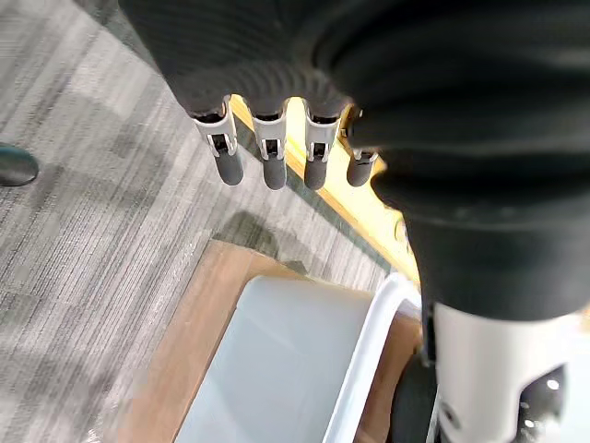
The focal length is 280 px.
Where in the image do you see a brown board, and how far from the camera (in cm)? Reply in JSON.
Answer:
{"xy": [198, 342], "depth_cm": 53.4}

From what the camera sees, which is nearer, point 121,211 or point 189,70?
point 189,70

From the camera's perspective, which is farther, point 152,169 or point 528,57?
point 152,169

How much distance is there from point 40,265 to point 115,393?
28.8 cm

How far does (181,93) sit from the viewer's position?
3.38 inches

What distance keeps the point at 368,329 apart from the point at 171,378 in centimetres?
42.6

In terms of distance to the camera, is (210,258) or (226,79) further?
(210,258)

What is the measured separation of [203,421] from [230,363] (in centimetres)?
9.5

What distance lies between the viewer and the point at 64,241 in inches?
18.29

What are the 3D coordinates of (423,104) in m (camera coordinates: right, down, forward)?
(0.021, -0.022, 0.048)

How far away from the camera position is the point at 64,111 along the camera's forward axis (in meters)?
0.446

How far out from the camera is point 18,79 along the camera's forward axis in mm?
403

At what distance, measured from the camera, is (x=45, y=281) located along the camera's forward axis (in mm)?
453

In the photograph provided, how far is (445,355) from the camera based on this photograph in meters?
0.064

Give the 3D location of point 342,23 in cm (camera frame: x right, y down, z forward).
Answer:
(0.7, -3.7, 5.0)

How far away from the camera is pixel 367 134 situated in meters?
0.061

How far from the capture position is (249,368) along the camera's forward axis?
17.17 inches

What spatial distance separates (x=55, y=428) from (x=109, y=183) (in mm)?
445
